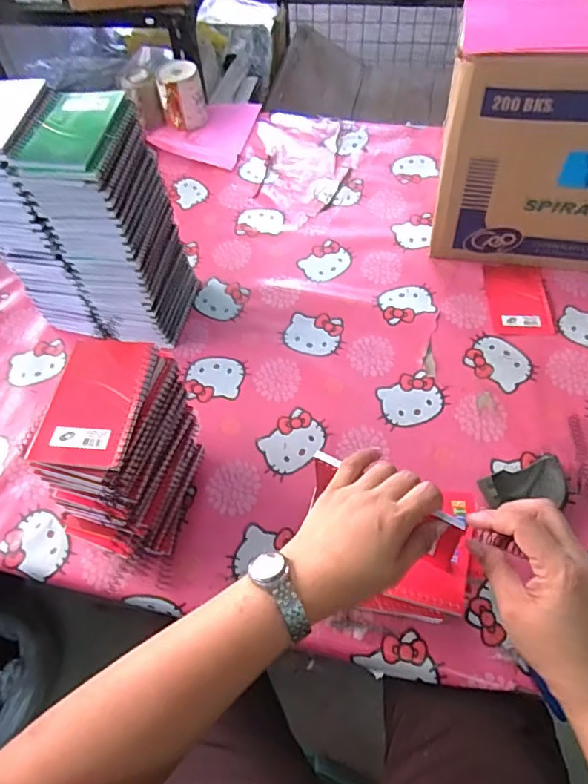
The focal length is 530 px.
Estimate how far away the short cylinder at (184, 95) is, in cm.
101.7
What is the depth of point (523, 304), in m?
0.75
